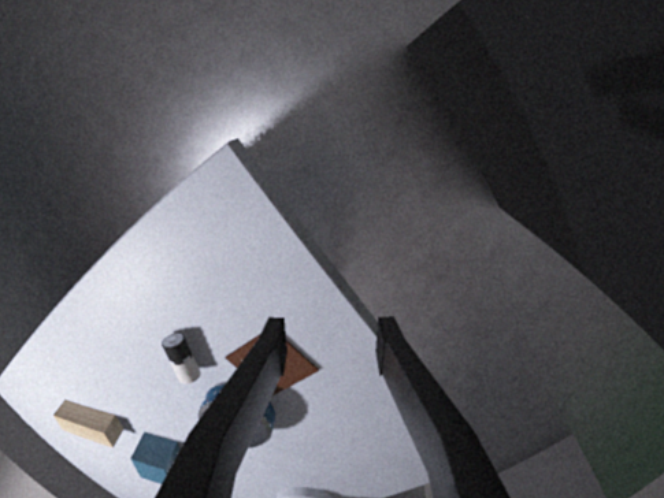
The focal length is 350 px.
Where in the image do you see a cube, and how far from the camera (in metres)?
[154, 457], 0.382 metres

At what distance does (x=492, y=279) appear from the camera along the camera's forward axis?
1079 millimetres

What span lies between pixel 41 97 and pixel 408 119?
125.5 cm

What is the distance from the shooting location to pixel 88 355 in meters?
0.362

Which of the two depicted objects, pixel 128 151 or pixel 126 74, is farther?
pixel 128 151

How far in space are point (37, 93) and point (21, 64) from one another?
0.165 m

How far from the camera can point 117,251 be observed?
29.9 centimetres

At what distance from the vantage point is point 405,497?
1673mm

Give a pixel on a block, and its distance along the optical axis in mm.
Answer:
(89, 423), 382 mm

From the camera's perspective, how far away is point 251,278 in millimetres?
304

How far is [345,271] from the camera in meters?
1.079

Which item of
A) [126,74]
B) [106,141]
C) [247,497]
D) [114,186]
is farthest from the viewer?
[114,186]

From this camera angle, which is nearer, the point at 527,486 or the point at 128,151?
the point at 128,151

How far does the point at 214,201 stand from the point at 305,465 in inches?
14.75

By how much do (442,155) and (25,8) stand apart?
1.589 metres

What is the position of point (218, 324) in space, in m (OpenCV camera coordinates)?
(-0.111, 0.075, 0.326)

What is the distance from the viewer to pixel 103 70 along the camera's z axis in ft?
2.738

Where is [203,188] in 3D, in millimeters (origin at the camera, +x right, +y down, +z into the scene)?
(-106, -49, 272)

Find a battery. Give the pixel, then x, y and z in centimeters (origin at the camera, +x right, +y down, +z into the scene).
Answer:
(181, 357), at (-15.0, 11.0, 31.8)

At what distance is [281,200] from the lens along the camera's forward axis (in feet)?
0.966
